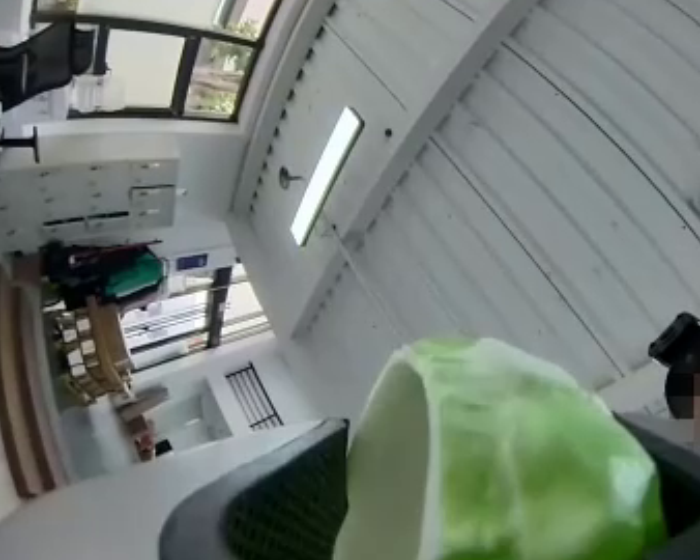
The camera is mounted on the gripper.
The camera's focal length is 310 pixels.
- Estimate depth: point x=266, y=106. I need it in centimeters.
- 318.7 cm
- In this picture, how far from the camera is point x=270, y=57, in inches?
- 111.0 in
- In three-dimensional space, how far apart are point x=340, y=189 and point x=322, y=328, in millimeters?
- 1467 mm
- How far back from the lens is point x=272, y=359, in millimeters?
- 8806 mm
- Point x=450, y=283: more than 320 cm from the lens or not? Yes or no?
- No
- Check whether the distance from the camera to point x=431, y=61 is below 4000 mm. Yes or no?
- Yes
